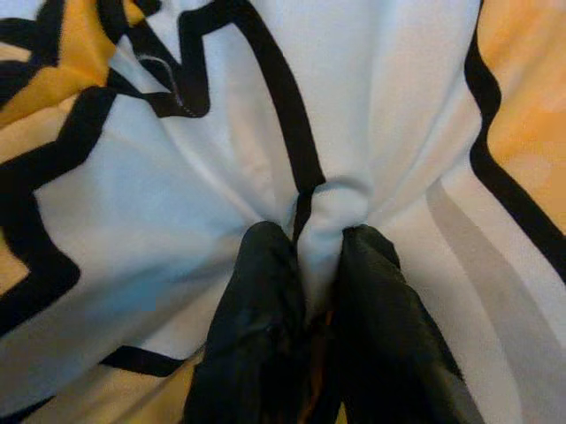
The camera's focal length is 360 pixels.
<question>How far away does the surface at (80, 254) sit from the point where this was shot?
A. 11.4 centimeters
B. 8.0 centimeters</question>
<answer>B.</answer>
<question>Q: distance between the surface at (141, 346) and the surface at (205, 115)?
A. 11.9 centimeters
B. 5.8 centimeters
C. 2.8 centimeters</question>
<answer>B.</answer>
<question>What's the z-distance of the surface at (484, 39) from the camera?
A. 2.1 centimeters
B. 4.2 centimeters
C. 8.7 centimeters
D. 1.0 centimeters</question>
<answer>C.</answer>
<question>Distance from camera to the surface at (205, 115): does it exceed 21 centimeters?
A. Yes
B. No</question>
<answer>B.</answer>
